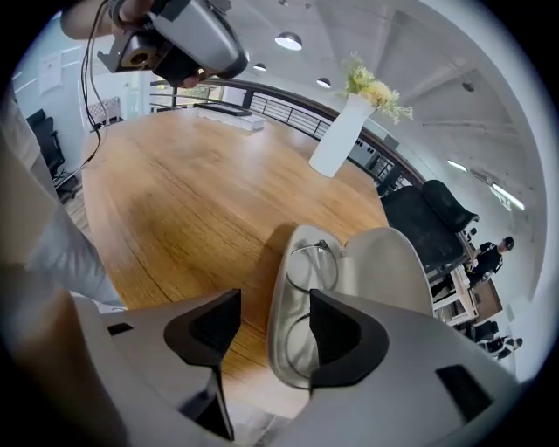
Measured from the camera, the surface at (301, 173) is 33.4cm away.
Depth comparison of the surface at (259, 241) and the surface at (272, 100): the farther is the surface at (272, 100).
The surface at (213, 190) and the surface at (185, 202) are 4.6cm apart.
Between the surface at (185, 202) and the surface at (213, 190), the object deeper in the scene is the surface at (213, 190).
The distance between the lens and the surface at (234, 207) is 18.0cm.
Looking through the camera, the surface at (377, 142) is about 67.4cm away.
